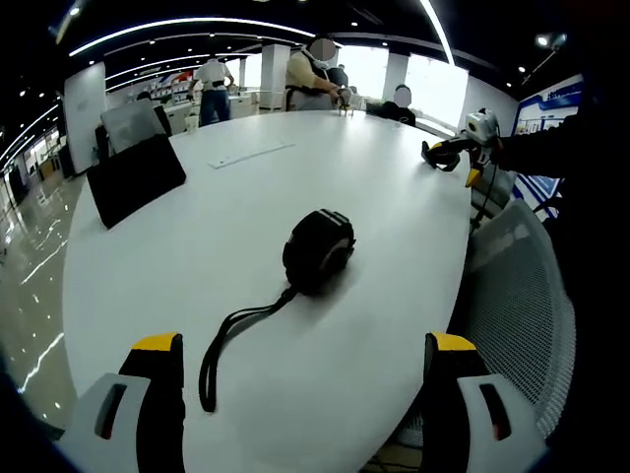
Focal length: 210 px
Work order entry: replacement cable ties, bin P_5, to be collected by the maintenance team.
Q: Identify whichever of pixel (206,98) and pixel (487,246) lies farther from the camera.
A: Pixel (206,98).
Q: pixel (196,258) vs pixel (355,124), which is further away
A: Pixel (355,124).
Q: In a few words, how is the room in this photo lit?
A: Bright windows and ceiling strip lights
Q: Would you say pixel (451,267) or the tape measure @ (320,248) is farther from the camera?
A: Pixel (451,267).
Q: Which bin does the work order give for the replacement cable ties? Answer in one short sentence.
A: The cable ties are in bin P_5.
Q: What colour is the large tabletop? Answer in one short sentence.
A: The tabletop is white.
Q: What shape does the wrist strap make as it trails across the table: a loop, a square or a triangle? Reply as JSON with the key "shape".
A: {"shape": "loop"}
